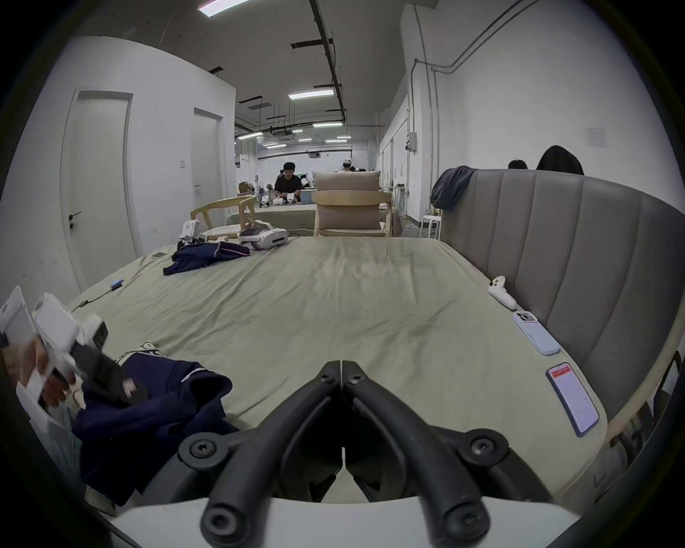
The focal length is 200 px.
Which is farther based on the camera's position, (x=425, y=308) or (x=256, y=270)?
(x=256, y=270)

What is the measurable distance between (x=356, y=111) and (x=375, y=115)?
747mm

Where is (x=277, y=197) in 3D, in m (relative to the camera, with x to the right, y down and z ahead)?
(-1.065, -1.257, 3.073)

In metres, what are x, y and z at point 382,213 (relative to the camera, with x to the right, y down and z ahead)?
(0.279, -0.424, 1.348)

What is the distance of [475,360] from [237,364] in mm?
427

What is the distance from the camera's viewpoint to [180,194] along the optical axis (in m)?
2.080

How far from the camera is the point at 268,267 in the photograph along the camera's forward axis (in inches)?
27.25

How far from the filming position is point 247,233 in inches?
37.58

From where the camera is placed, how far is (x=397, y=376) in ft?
0.944

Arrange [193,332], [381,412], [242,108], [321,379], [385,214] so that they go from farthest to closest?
[242,108] > [385,214] > [193,332] > [321,379] > [381,412]

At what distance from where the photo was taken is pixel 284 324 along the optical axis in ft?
1.348

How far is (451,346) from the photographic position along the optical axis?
13.16 inches

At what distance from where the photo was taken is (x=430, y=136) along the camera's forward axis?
114.34 inches

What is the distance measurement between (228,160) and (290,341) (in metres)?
4.149

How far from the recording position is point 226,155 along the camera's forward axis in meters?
2.987

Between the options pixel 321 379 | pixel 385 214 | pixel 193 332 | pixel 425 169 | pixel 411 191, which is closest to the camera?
pixel 321 379

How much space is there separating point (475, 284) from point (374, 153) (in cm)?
744.2

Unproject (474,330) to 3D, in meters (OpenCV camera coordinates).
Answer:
(0.283, 0.120, 0.367)

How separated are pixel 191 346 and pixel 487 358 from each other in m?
0.580

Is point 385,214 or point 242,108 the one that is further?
point 242,108

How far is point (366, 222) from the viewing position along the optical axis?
1.305m

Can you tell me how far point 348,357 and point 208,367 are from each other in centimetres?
25.4
